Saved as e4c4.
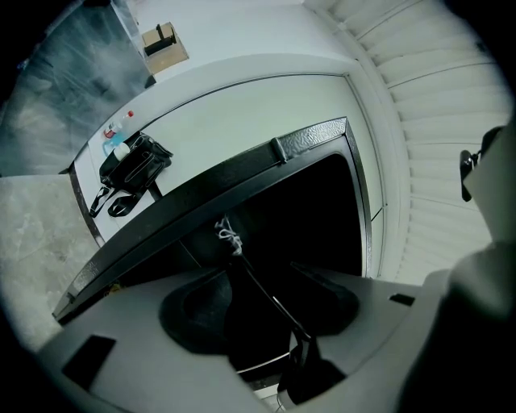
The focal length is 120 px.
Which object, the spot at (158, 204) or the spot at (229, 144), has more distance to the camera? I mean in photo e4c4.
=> the spot at (229, 144)
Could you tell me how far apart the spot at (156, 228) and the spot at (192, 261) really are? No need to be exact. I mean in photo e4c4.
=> 369 mm
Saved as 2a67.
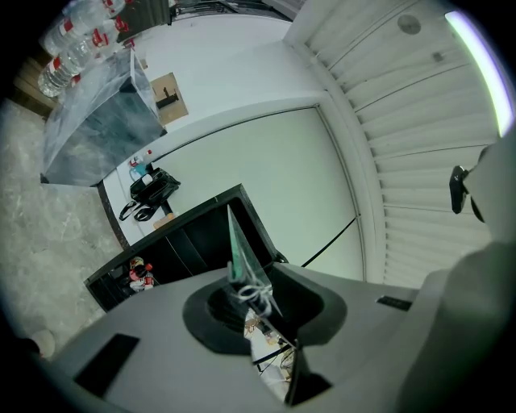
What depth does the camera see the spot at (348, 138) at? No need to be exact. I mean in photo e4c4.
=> 115 mm
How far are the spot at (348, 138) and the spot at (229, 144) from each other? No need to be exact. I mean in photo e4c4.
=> 699 mm
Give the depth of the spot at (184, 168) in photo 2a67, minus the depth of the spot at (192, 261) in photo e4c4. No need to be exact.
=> 590 mm
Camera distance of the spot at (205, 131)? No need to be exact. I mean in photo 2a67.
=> 968 mm
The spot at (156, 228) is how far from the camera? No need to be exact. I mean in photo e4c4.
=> 76 mm
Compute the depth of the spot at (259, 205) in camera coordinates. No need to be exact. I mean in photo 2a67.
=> 1162 mm
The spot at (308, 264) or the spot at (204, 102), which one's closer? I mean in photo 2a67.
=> the spot at (204, 102)
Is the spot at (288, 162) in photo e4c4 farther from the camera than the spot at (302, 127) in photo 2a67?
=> no
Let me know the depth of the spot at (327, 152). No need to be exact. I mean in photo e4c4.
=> 109 mm
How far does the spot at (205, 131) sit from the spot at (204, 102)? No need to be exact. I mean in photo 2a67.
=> 259 mm
